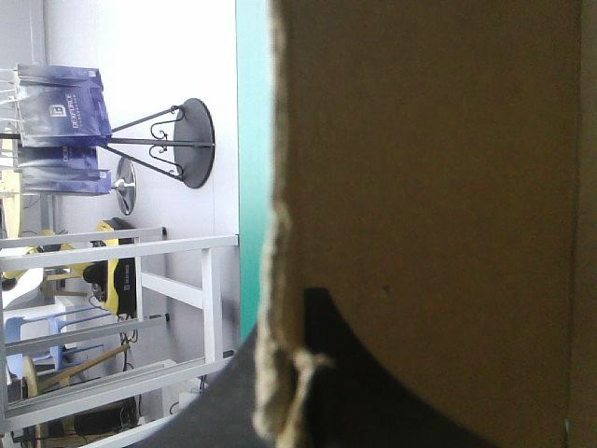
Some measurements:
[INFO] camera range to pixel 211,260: 271.6 cm.
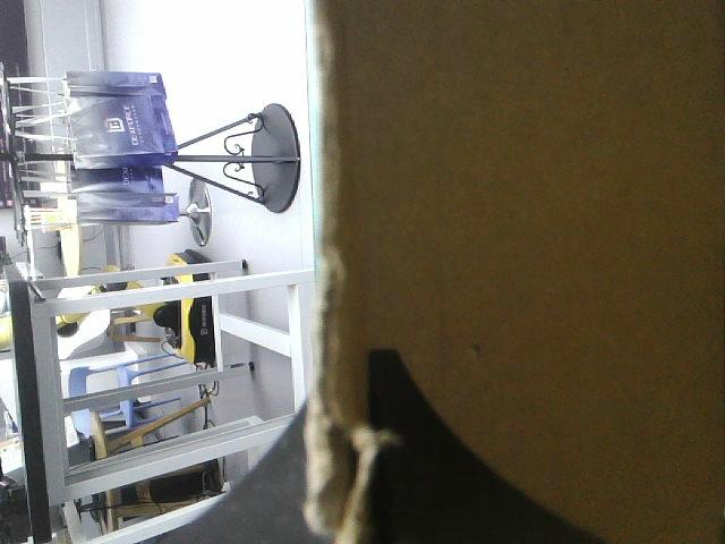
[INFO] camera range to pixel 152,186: 325.2 cm.
